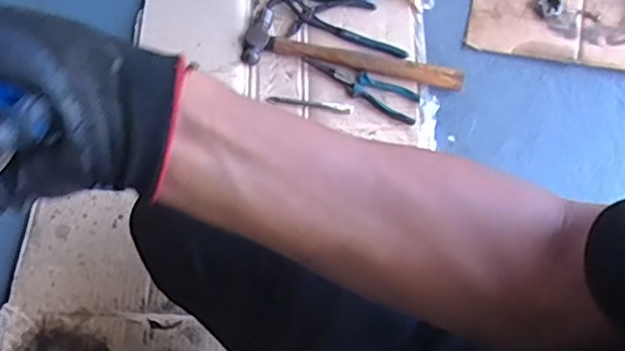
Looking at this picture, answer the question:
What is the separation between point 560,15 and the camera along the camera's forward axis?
1031 mm

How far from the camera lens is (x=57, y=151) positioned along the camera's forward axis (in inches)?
10.31

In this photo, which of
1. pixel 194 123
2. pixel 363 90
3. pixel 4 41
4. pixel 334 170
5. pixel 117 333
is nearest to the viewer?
pixel 4 41

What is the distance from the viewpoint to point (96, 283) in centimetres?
86.8

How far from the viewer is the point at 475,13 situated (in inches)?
41.11

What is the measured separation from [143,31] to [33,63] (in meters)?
0.78

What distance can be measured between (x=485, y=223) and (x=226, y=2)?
0.78m

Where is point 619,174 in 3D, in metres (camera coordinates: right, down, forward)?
(0.459, -0.003, 0.945)

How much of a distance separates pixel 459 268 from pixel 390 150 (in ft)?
0.23

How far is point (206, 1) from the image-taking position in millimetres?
1025

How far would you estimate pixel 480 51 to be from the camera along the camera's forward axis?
1.01 metres

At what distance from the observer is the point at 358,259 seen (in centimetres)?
31.8

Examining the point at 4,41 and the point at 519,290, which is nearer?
the point at 4,41

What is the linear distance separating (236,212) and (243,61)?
27.97 inches

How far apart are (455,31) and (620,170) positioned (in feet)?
1.08

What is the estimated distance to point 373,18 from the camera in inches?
40.06

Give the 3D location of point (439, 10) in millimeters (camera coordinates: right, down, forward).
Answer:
(210, -273, 1029)

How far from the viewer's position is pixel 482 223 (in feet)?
1.10

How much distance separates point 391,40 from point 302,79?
16.5 centimetres

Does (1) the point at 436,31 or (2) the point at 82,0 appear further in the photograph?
(2) the point at 82,0

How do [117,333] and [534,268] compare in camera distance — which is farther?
[117,333]

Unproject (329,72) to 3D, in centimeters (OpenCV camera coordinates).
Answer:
(2.6, -16.1, 96.5)

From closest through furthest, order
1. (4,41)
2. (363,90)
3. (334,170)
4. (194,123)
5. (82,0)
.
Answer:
(4,41) → (194,123) → (334,170) → (363,90) → (82,0)
